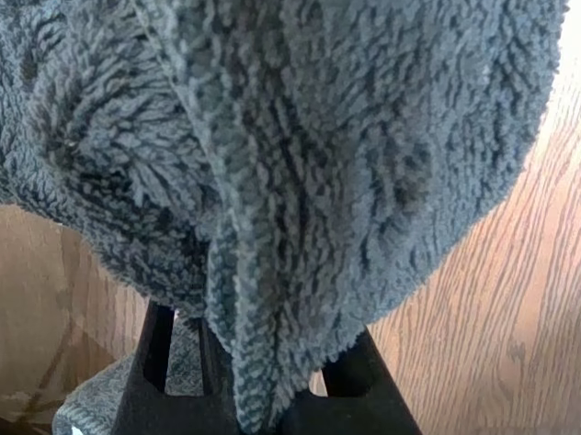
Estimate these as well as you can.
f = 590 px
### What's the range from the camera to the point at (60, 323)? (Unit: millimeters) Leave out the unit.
481

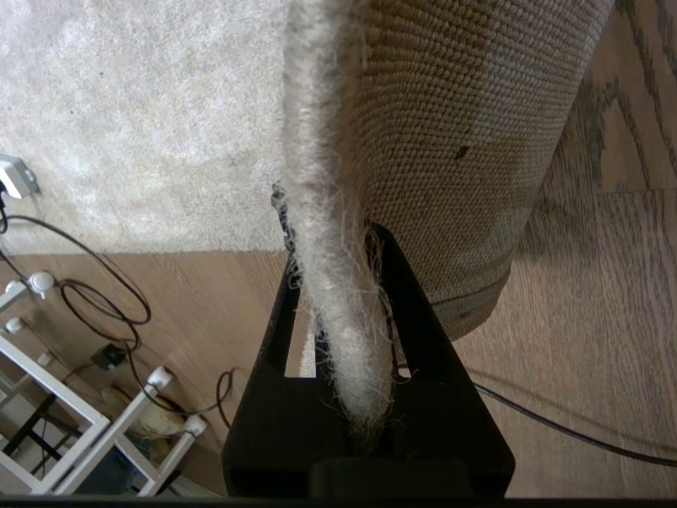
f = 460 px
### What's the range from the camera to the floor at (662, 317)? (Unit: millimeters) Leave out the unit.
371

